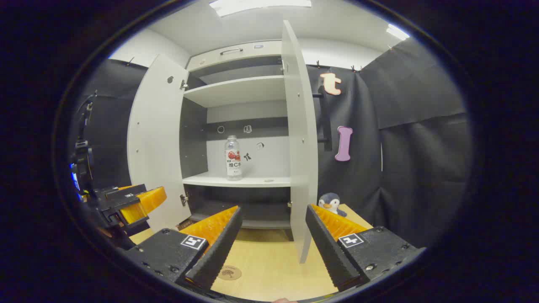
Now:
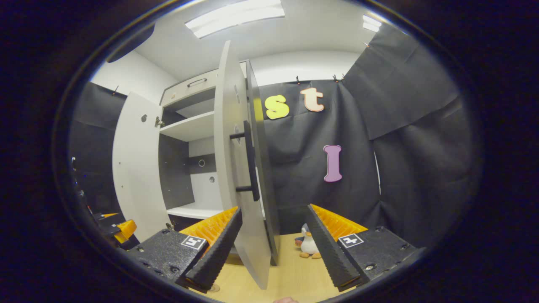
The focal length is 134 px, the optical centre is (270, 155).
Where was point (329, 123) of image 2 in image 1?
[344, 107]
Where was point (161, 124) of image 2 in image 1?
[185, 87]
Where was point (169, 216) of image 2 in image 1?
[184, 186]
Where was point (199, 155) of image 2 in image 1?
[217, 122]
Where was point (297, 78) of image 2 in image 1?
[318, 62]
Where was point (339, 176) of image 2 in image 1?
[348, 157]
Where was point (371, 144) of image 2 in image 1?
[379, 132]
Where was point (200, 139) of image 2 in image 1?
[220, 106]
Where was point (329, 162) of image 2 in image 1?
[341, 142]
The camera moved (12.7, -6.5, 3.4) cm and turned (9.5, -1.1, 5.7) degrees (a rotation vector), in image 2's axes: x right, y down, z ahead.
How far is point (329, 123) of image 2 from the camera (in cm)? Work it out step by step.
Same point in image 1: (344, 107)
Lens distortion: too large to triangulate
Depth by eye ~ 87.2 cm
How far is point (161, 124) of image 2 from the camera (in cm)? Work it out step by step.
Same point in image 1: (185, 87)
Lens distortion: too large to triangulate
Depth by eye ~ 50.6 cm
